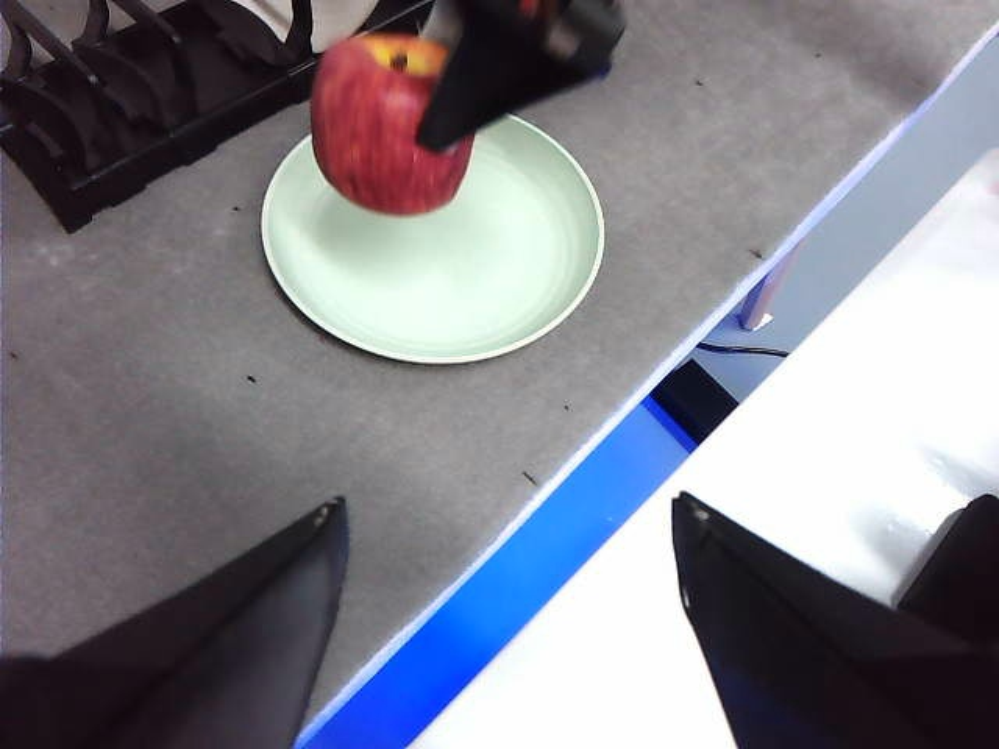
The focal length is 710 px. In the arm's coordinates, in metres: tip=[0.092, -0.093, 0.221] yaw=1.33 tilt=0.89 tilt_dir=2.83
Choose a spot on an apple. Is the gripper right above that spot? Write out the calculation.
Apple: at (376, 78)
Spot straight below the gripper: (472, 682)
Gap right in the image: about -0.053 m
Gap up in the image: about 0.231 m
Image right, in the arm's axes = (cos(yaw), sin(yaw)) = (cos(1.33), sin(1.33)) = (0.238, 0.971)
Image up, in the arm's axes = (-sin(yaw), cos(yaw)) = (-0.971, 0.238)
Move = gap right * image right + gap up * image up = -0.053 * (0.238, 0.971) + 0.231 * (-0.971, 0.238) = (-0.237, 0.004) m
Goal = tip + move = (0.092, -0.093) + (-0.237, 0.004) = (-0.145, -0.089) m
Length of the move = sqrt((-0.237)^2 + 0.004^2) = 0.237 m
Lined up (within 0.02 m)? 0.237 >= 0.02, so no
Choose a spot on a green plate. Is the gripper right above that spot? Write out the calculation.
Green plate: at (465, 281)
Spot straight below the gripper: (472, 682)
Gap right in the image: about -0.009 m
Gap up in the image: about 0.218 m
Image right, in the arm's axes = (cos(yaw), sin(yaw)) = (cos(1.33), sin(1.33)) = (0.238, 0.971)
Image up, in the arm's axes = (-sin(yaw), cos(yaw)) = (-0.971, 0.238)
Move = gap right * image right + gap up * image up = -0.009 * (0.238, 0.971) + 0.218 * (-0.971, 0.238) = (-0.214, 0.043) m
Goal = tip + move = (0.092, -0.093) + (-0.214, 0.043) = (-0.122, -0.050) m
Length of the move = sqrt((-0.214)^2 + 0.043^2) = 0.218 m
Lined up (within 0.02 m)? 0.218 >= 0.02, so no
